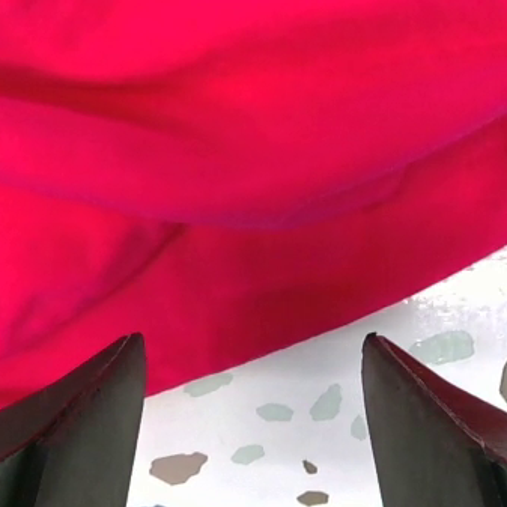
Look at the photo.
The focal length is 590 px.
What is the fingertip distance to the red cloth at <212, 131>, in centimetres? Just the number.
5.6
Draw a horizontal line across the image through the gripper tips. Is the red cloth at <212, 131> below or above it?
above
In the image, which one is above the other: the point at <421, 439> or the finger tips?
the finger tips
